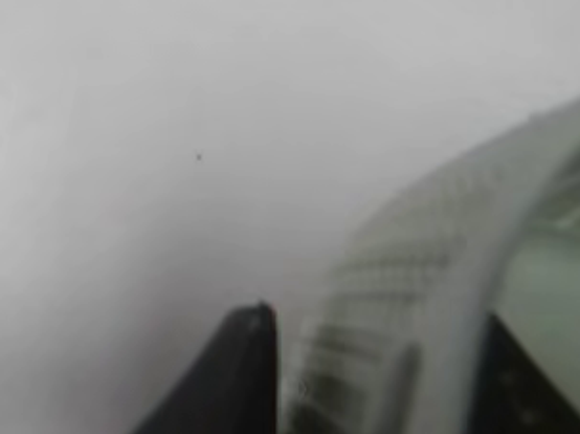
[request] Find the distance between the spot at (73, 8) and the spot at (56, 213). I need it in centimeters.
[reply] 5.2 centimeters
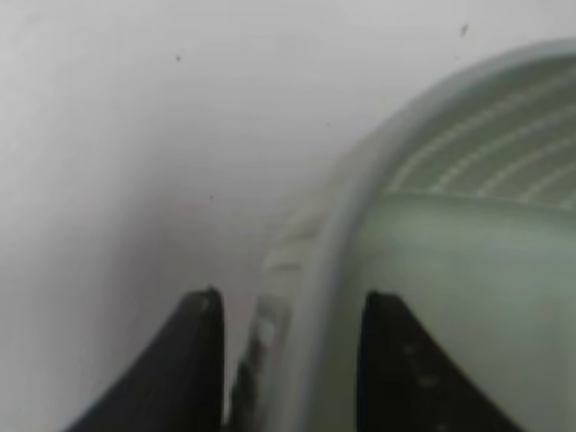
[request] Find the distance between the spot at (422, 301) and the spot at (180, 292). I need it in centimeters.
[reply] 7.8 centimeters
